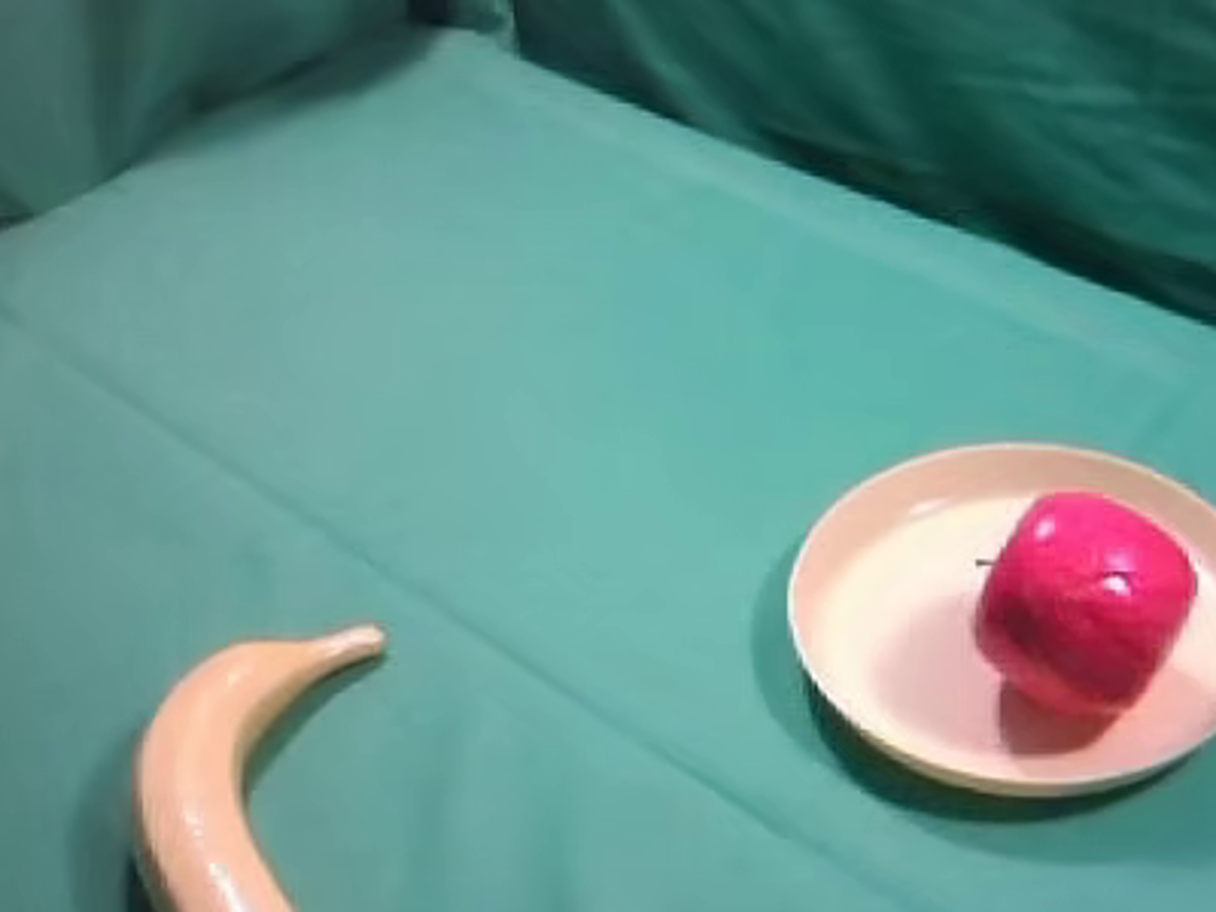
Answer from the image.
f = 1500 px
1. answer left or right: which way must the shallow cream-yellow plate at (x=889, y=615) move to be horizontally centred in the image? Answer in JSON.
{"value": "left"}
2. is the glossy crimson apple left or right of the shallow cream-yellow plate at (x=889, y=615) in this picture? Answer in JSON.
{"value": "right"}
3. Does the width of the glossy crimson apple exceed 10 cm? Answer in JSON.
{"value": false}
